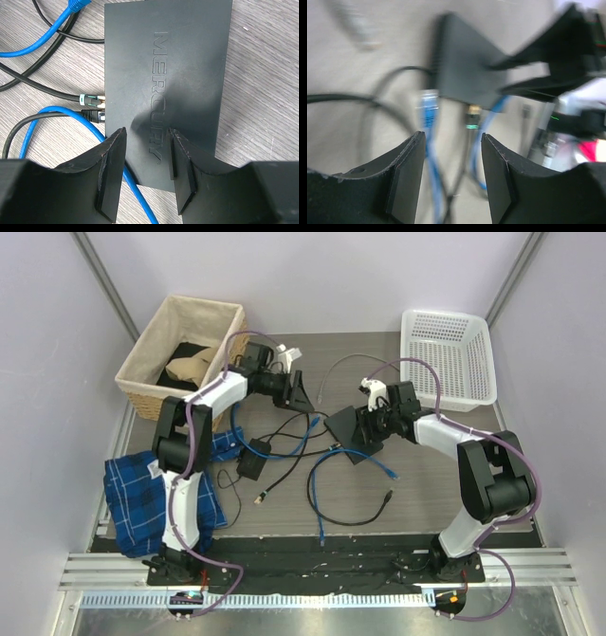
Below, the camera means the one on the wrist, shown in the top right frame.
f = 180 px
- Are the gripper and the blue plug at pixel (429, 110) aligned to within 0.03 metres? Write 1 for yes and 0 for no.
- 0
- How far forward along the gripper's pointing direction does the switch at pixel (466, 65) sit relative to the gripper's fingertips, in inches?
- 4.6 inches
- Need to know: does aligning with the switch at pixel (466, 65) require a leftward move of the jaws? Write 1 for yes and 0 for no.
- 0
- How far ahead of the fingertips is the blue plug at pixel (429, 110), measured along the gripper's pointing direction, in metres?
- 0.057 metres
